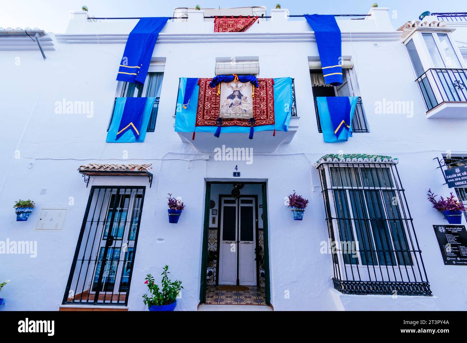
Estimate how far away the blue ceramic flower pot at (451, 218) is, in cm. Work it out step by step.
Edge pixels: (442, 212), (462, 212)
Real size ≈ 38.1 cm
Apparent size = 462 − 442 = 20 px
Focal length ≈ 200 px
Depth = focal length × real size / apparent size = 200 × 38.1 / 20 = 381.0 cm
